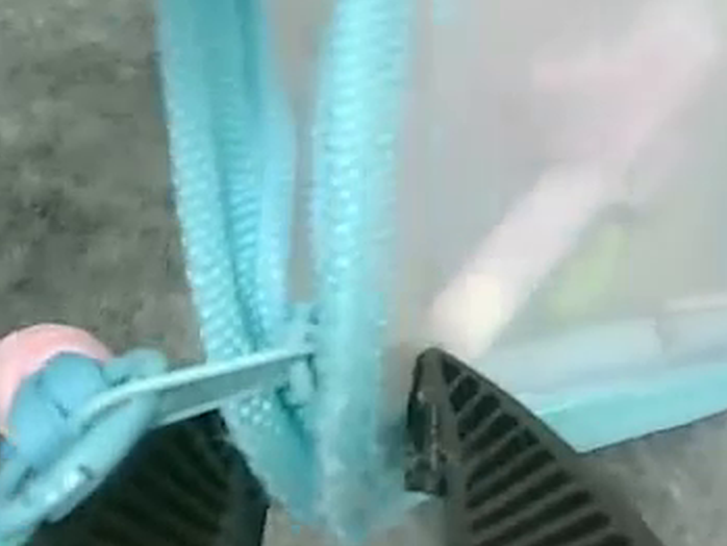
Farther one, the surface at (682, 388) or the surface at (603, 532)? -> the surface at (682, 388)
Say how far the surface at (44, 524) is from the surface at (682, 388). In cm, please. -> ~17.4cm
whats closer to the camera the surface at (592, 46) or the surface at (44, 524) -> the surface at (44, 524)
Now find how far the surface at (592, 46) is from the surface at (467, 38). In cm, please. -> ~3.4cm
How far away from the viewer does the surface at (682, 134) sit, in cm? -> ~23.2cm
